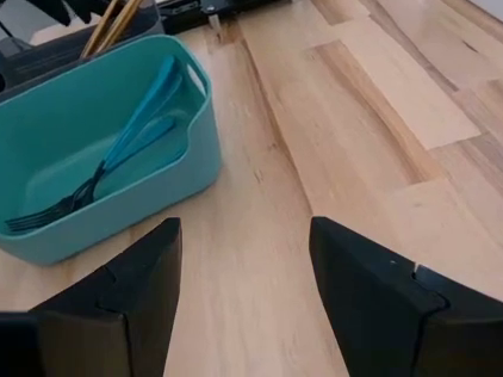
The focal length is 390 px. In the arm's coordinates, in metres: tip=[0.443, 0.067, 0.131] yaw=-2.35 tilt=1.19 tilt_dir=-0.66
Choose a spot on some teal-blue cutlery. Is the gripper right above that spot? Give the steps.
Teal-blue cutlery: at (141, 121)
Where the gripper would land: below the picture
Error right in the picture ≈ -0.105 m
Error up in the picture ≈ 0.206 m
Picture right, in the arm's axes = (cos(yaw), sin(yaw)) = (cos(-2.35), sin(-2.35)) = (-0.703, -0.711)
Picture up, in the arm's axes = (-sin(yaw), cos(yaw)) = (0.711, -0.703)
Move = error right × picture right + error up × picture up = -0.105 × (-0.703, -0.711) + 0.206 × (0.711, -0.703) = (0.220, -0.070) m
New position = tip + move = (0.443, 0.067) + (0.220, -0.070) = (0.663, -0.003) m
Length of the move = √(0.220² + (-0.070)²) = 0.231 m
Lined up (within 0.02 m)? 0.231 ≥ 0.02, so no
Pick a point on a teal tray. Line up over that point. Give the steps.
Teal tray: at (76, 150)
Where the gripper would land: below the picture
Error right in the picture ≈ -0.186 m
Error up in the picture ≈ 0.218 m
Picture right, in the arm's axes = (cos(yaw), sin(yaw)) = (cos(-2.35), sin(-2.35)) = (-0.703, -0.711)
Picture up, in the arm's axes = (-sin(yaw), cos(yaw)) = (0.711, -0.703)
Move = error right × picture right + error up × picture up = -0.186 × (-0.703, -0.711) + 0.218 × (0.711, -0.703) = (0.286, -0.021) m
New position = tip + move = (0.443, 0.067) + (0.286, -0.021) = (0.729, 0.046) m
Length of the move = √(0.286² + (-0.021)²) = 0.287 m
Lined up before the move (within 0.02 m)? 0.287 ≥ 0.02, so no
